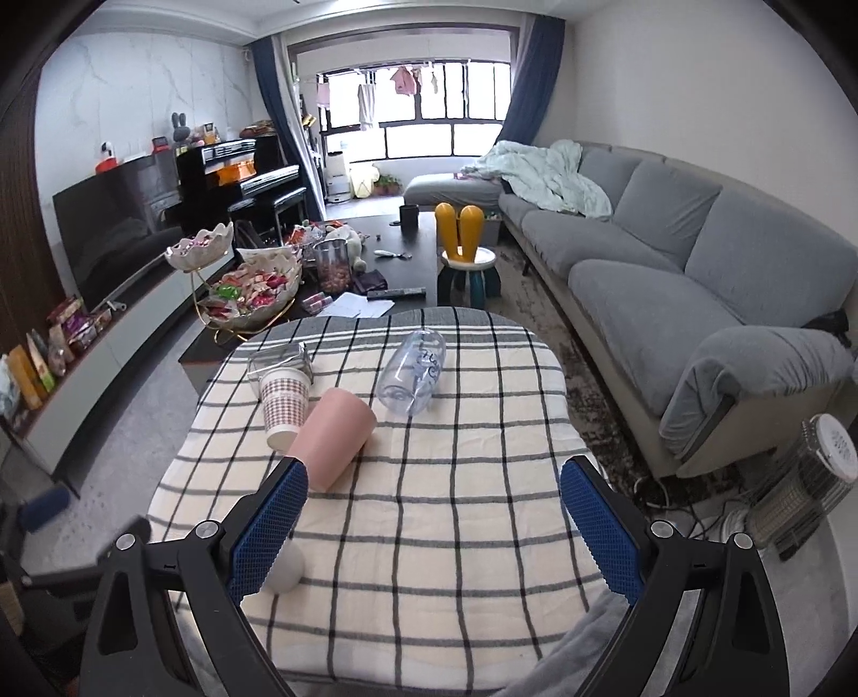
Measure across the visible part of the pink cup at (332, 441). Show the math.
True size ≈ 6.6 cm
Edges: (305, 422), (354, 457)
Size in the image = √((354 − 305)² + (457 − 422)²) = 60 px
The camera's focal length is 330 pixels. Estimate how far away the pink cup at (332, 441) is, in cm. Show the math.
Distance = focal length × true size / size in the image = 330 × 6.6 / 60 = 36.3 cm
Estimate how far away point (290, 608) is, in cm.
23.4
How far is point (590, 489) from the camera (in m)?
0.086
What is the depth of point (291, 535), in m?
0.297
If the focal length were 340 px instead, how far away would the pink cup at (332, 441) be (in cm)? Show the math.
Distance = focal length × true size / size in the image = 340 × 6.6 / 60 = 37.4 cm
